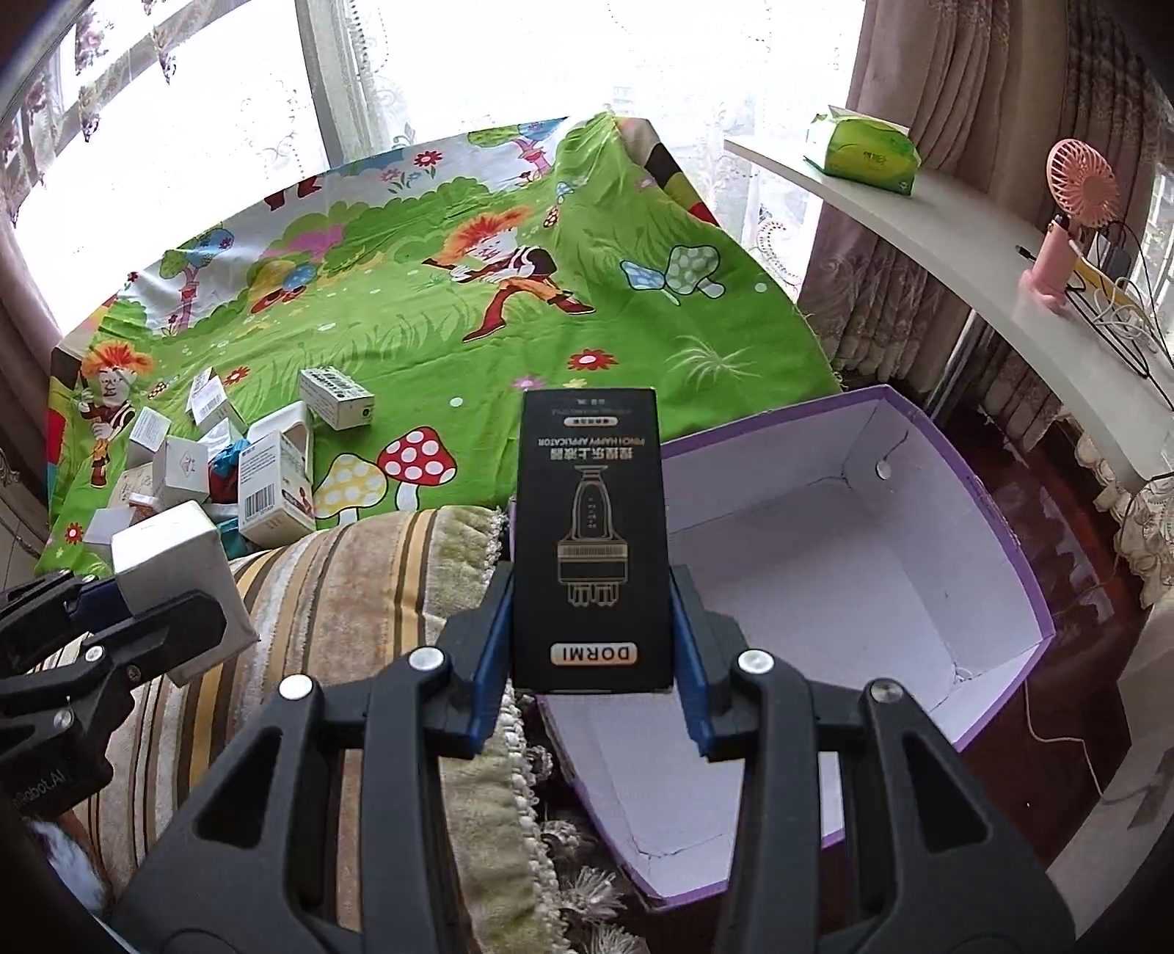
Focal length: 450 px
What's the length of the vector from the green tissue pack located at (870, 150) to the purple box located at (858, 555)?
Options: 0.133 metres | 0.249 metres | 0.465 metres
0.465 metres
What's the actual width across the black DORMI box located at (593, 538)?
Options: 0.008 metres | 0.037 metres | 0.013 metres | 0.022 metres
0.037 metres
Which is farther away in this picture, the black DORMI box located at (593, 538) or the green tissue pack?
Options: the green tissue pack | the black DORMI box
the green tissue pack
